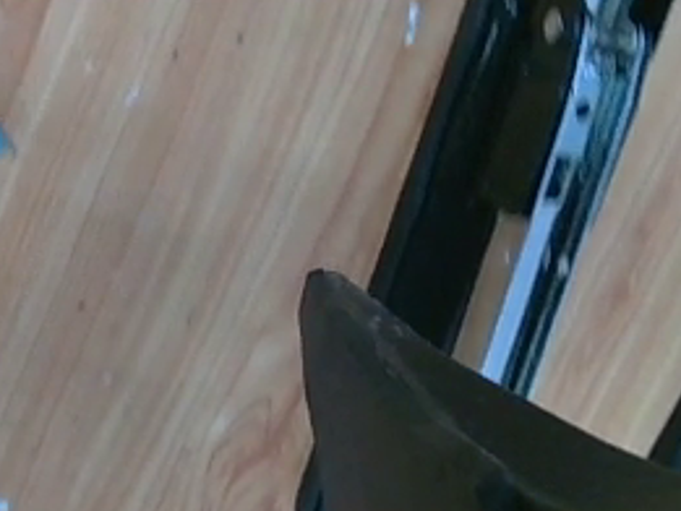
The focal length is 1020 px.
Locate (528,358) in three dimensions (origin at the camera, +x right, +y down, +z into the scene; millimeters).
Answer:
(41, 23, 243)

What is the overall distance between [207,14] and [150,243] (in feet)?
0.177

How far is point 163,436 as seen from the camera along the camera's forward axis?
0.251 metres

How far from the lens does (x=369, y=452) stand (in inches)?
4.15

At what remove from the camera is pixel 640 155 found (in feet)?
0.899

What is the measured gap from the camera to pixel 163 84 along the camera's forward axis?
0.217 metres

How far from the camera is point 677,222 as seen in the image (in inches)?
11.31

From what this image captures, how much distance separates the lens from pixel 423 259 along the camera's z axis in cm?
25.0

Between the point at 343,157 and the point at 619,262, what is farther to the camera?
the point at 619,262

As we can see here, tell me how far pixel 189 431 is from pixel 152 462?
0.039 ft

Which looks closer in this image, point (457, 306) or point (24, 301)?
point (24, 301)

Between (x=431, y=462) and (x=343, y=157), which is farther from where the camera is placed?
(x=343, y=157)

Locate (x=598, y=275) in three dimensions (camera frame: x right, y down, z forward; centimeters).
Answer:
(6.6, 0.4, 28.5)

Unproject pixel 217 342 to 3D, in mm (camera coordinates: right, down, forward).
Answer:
(-30, 21, 247)

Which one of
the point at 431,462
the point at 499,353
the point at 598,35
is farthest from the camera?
the point at 499,353

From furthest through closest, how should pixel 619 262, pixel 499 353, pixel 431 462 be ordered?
1. pixel 619 262
2. pixel 499 353
3. pixel 431 462

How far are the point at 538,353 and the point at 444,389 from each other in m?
0.145

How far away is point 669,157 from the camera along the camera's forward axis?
0.278 metres

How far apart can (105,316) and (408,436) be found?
153mm

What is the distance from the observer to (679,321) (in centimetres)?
30.2

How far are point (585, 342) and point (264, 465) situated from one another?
3.67 inches

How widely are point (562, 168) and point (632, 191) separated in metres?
0.057

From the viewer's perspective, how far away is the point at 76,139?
0.701 ft
